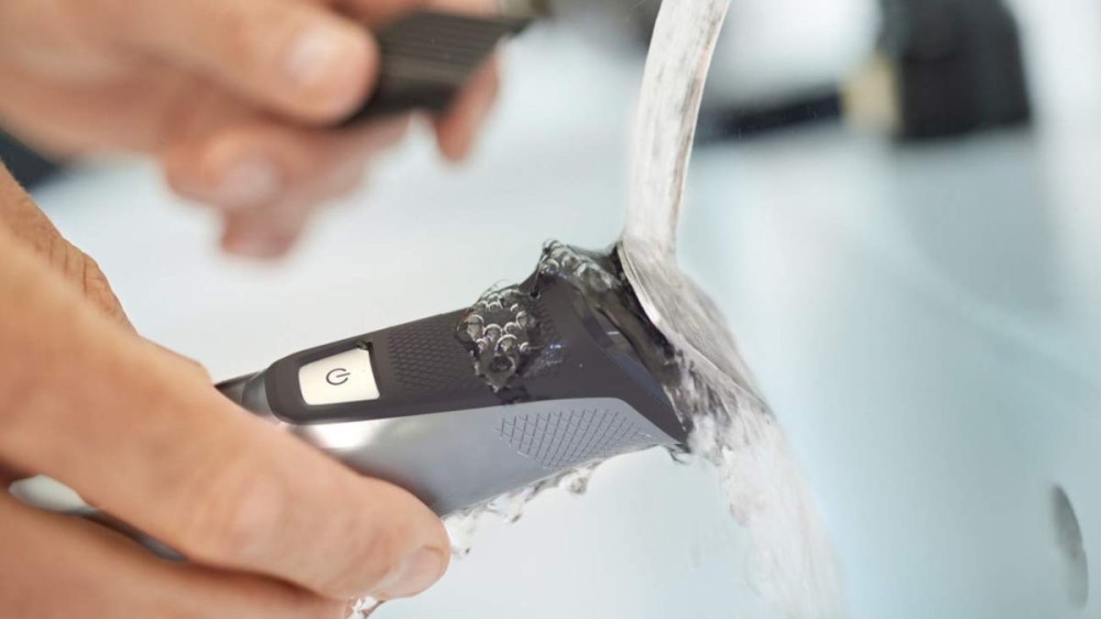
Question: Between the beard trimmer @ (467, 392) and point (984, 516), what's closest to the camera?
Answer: The beard trimmer @ (467, 392)

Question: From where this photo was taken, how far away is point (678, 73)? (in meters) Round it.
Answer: Roughly 0.29 m

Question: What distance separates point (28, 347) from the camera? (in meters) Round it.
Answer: Roughly 0.20 m

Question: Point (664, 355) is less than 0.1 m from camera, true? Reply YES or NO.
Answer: NO

